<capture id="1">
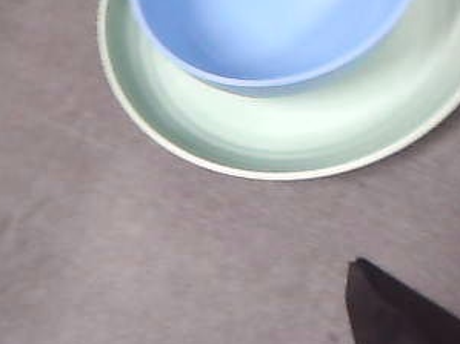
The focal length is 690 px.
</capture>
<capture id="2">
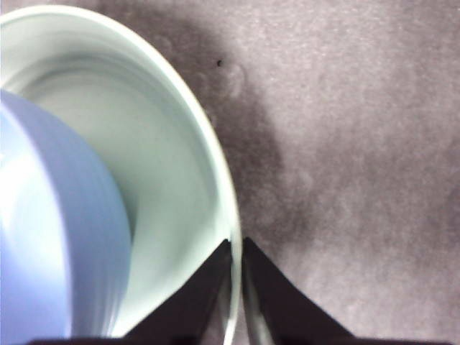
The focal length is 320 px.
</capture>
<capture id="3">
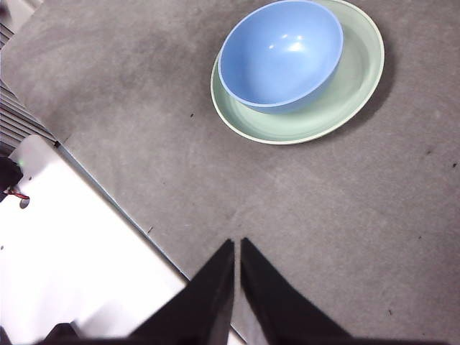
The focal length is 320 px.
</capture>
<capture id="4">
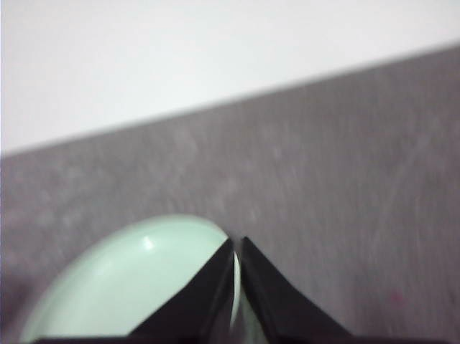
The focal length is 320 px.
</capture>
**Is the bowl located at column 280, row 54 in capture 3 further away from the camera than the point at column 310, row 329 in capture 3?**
yes

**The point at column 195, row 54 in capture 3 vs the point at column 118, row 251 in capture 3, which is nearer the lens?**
The point at column 118, row 251 in capture 3 is closest.

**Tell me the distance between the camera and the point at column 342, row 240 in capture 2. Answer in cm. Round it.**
12 cm or so.

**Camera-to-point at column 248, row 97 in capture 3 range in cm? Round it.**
Approximately 38 cm.

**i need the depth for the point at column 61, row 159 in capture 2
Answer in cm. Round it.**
11 cm.

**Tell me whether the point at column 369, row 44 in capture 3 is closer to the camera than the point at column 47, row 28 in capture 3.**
yes

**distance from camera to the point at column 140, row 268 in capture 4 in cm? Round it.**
The depth is 34 cm.

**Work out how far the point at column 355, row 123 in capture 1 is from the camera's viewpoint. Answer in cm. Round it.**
35 cm or so.

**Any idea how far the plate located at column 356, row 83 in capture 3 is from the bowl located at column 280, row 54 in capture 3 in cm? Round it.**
That's roughly 10 cm.

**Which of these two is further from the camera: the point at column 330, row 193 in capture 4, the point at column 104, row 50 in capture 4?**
The point at column 104, row 50 in capture 4, I'd say.

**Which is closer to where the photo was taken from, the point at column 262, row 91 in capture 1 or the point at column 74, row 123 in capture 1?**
Closer: the point at column 262, row 91 in capture 1

